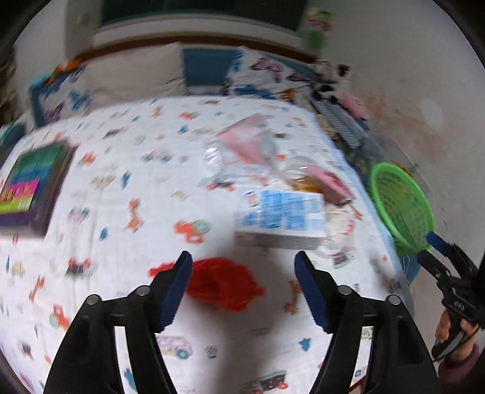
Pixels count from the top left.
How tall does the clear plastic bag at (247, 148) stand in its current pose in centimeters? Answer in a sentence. It stands 6.4cm high.
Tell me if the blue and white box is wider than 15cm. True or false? false
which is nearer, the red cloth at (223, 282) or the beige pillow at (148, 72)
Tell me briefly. Closer: the red cloth
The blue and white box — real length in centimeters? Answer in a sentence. It measures roughly 10.2cm.
